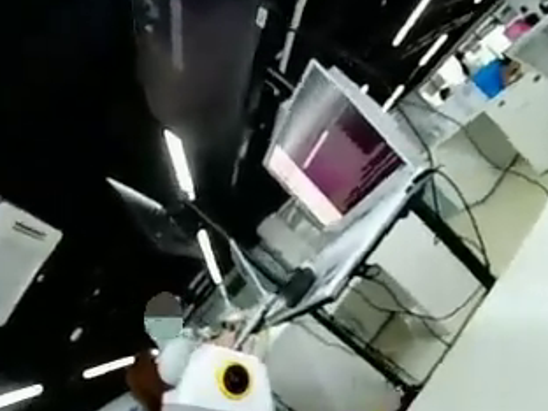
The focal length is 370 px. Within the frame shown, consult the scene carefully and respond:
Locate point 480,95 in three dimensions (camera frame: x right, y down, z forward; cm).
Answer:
(150.8, -94.4, 250.4)

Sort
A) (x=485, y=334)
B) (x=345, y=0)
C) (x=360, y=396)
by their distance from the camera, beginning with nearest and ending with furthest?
(x=485, y=334) < (x=360, y=396) < (x=345, y=0)

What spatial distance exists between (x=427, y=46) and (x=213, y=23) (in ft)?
16.136

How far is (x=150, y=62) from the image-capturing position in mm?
796

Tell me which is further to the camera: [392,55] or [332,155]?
[392,55]

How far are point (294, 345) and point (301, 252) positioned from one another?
3825 mm

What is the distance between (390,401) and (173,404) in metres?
1.577

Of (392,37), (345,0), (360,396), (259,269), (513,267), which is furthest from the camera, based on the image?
(392,37)

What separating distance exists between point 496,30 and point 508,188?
2708mm

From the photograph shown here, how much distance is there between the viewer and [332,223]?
2.563ft

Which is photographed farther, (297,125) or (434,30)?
(434,30)

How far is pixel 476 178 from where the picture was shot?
2.915 metres

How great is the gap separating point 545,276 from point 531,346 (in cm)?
8.8

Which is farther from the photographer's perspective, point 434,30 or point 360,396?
point 434,30

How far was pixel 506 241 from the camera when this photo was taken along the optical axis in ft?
6.528

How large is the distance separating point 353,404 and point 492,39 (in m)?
4.703

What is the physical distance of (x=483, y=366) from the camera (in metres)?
0.244

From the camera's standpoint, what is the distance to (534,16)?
349.3 cm

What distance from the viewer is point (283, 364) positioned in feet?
4.988

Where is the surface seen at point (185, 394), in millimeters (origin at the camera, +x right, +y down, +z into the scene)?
(-65, 118, 220)

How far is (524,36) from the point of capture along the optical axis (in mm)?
1340

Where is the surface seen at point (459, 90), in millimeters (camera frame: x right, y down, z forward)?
(1416, -1020, 2688)

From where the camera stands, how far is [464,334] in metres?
0.311
